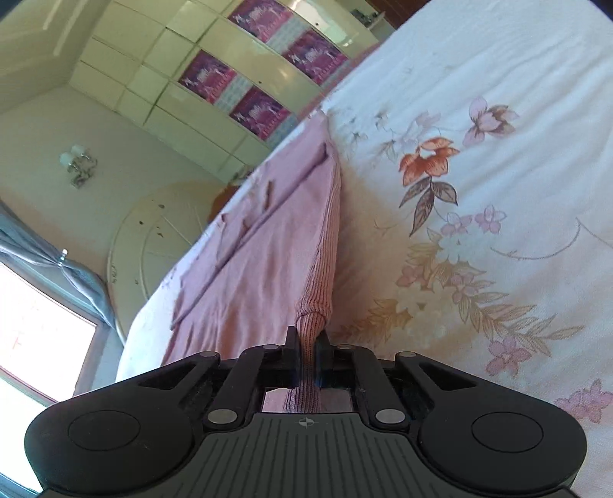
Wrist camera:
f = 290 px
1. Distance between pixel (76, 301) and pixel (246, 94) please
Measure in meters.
Somewhere around 2.123 meters.
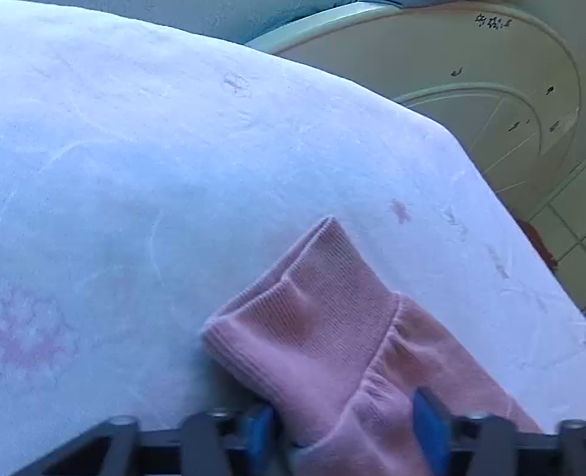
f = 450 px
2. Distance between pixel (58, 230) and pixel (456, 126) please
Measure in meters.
Somewhere around 1.042 meters.
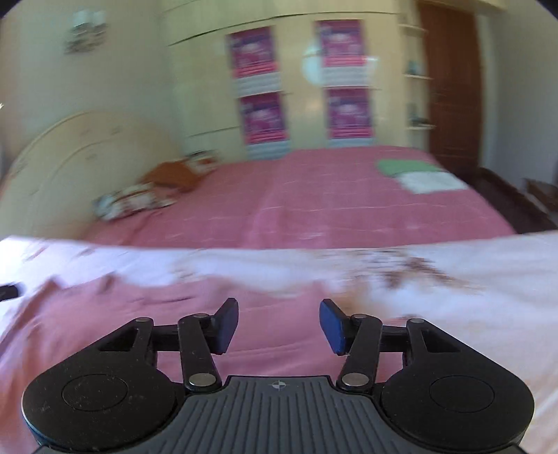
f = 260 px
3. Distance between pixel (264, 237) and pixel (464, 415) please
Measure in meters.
Somewhere around 0.780 meters.
